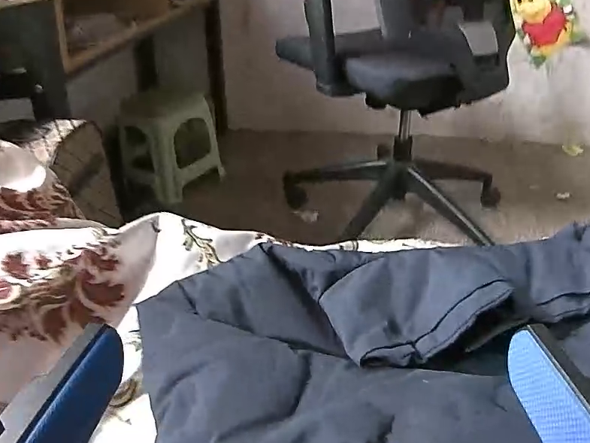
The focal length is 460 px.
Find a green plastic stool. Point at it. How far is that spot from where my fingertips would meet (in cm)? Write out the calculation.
Where the fingertips would meet: at (316, 315), depth ≈ 13.1 cm
Green plastic stool: at (155, 119), depth ≈ 133.7 cm
Forward = object depth - fingertip depth = 133.7 - 13.1 = 120.6 cm
Right of the fingertips ≈ -49.6 cm
Down from the fingertips ≈ -26.8 cm
Distance = √(forward² + right² + down²) = √(120.6² + (-49.6)² + (-26.8)²) = 133.1 cm
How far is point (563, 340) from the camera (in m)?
0.311
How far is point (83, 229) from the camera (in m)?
0.452
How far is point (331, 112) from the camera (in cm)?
187.1
